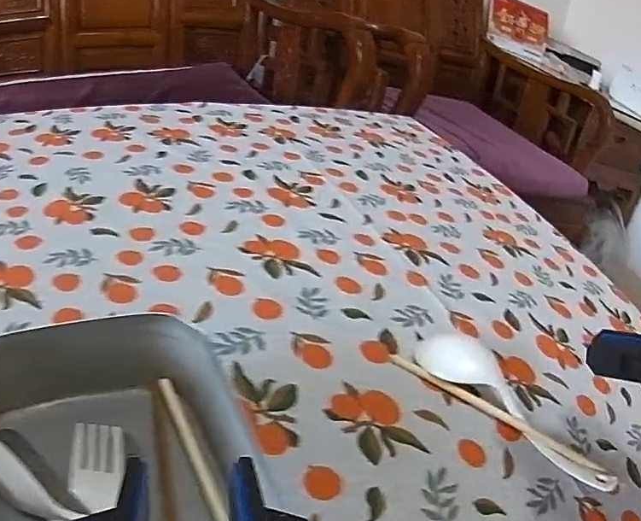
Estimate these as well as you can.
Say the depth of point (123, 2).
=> 111.8cm
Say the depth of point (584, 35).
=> 182.2cm
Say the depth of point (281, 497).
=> 24.0cm
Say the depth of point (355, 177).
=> 58.6cm
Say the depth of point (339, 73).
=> 94.4cm
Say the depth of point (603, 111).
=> 123.6cm
